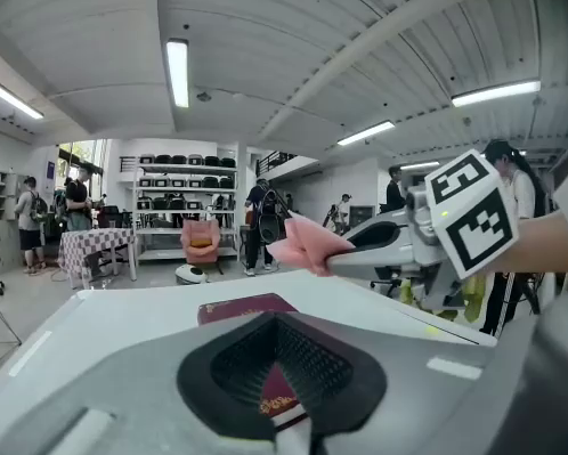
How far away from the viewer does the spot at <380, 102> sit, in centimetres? I'd say 241.1 centimetres.
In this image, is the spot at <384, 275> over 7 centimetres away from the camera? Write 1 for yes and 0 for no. 1
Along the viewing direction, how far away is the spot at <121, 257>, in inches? 102.3 inches from the camera.
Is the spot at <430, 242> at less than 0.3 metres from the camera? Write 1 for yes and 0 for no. 1
